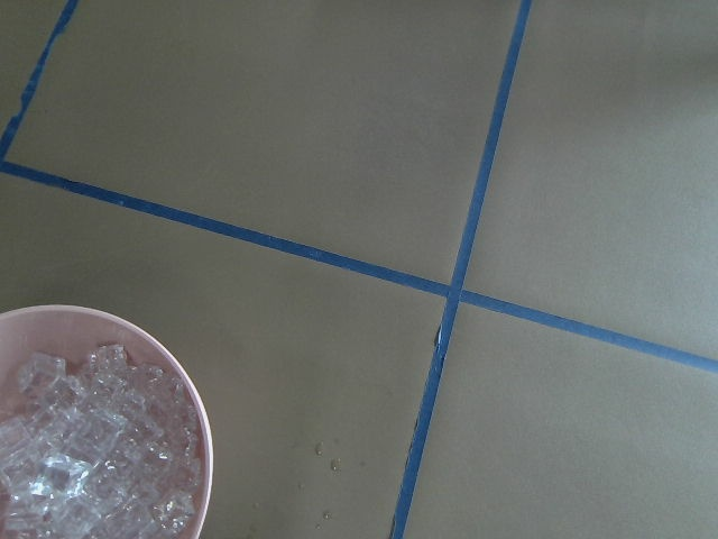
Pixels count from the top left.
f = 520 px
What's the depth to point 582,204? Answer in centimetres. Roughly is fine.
46 centimetres, roughly.

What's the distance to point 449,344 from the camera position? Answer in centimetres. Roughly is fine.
The camera is 42 centimetres from point 449,344.

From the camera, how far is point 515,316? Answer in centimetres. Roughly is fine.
Roughly 43 centimetres.

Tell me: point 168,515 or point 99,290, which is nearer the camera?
Point 168,515 is the nearer one.

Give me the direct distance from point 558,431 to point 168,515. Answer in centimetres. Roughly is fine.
Around 30 centimetres, point to point.

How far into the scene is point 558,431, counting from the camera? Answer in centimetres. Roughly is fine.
About 41 centimetres from the camera.

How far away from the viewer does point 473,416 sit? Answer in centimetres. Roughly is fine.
41 centimetres or so.

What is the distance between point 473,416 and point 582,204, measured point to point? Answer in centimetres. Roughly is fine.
Estimated: 21 centimetres.

